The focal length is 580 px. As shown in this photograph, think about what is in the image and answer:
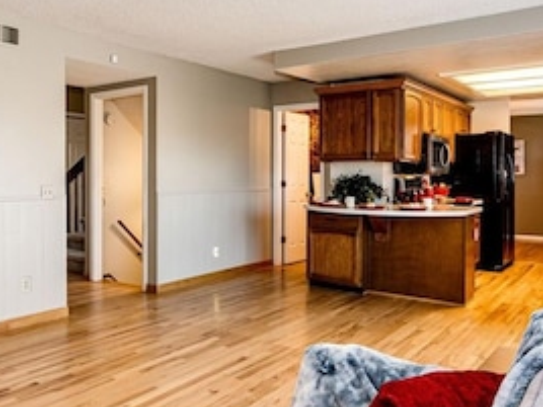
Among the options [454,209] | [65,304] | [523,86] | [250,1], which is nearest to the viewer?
[250,1]

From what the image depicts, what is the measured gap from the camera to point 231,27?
15.7ft

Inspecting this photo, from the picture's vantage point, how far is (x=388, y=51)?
5155mm

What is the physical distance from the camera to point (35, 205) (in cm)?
458

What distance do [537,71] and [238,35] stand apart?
326 cm

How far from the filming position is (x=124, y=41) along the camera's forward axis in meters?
5.18

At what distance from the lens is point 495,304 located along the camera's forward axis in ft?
18.8

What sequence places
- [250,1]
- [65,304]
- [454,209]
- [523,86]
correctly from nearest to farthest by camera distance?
[250,1], [65,304], [454,209], [523,86]

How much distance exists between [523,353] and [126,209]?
18.0 ft

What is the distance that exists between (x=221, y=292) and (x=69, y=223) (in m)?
2.82

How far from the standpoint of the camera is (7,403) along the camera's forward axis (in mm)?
2975

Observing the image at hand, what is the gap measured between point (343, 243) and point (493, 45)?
2333 mm

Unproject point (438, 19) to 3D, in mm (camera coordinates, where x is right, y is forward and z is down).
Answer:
(1279, 4711, -1460)

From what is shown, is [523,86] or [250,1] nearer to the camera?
[250,1]

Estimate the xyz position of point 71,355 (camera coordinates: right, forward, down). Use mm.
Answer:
(-1381, 3822, 1038)

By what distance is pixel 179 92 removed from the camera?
6083mm

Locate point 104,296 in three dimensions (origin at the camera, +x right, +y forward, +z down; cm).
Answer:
(-172, 568, 94)

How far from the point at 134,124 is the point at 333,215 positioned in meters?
2.43

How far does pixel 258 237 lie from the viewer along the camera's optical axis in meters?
7.59

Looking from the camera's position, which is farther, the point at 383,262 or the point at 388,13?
the point at 383,262

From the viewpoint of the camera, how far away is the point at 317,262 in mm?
6297

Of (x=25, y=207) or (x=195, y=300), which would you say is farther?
(x=195, y=300)

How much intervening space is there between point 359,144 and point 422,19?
176 cm
